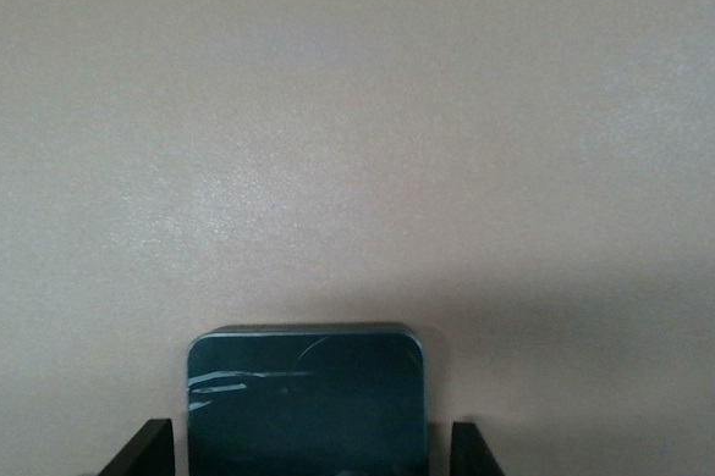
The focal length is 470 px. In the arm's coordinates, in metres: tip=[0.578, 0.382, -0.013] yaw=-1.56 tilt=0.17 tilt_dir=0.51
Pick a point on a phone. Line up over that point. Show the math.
Phone: pixel (308, 446)
Going straight down, the gripper lands at: (316, 433)
Offset right in the image ≈ 0.000 m
Offset up in the image ≈ 0.003 m
Image right, in the arm's axes = (cos(yaw), sin(yaw)) = (cos(-1.56), sin(-1.56)) = (0.011, -1.000)
Image up, in the arm's axes = (-sin(yaw), cos(yaw)) = (1.000, 0.011)
Move = offset right × image right + offset up × image up = 0.000 × (0.011, -1.000) + 0.003 × (1.000, 0.011) = (0.003, 0.000) m
New position = tip + move = (0.578, 0.382) + (0.003, 0.000) = (0.581, 0.382) m
Distance to move = √(0.003² + 0.000²) = 0.003 m
Lined up already (within 0.02 m)? 0.003 < 0.02, so yes
